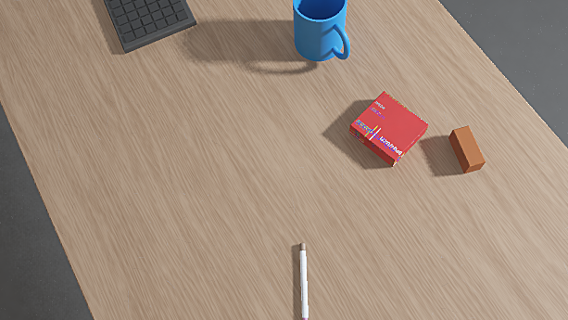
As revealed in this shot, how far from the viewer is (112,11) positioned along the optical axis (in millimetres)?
962

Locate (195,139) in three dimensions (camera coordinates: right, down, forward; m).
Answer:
(-0.139, -0.032, 0.877)

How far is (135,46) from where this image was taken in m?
0.938

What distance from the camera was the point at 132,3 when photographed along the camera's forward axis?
0.967 m

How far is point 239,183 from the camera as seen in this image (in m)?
0.846

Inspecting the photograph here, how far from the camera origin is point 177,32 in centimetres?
95.2

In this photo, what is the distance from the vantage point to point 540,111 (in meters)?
1.854

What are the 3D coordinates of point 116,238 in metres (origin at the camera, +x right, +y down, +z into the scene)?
(-0.246, 0.116, 0.820)

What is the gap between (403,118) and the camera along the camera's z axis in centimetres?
84.7

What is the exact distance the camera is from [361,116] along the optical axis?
0.851 m

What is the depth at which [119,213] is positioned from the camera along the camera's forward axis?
2.740 ft

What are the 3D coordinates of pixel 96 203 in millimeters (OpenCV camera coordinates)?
(-282, 66, 843)
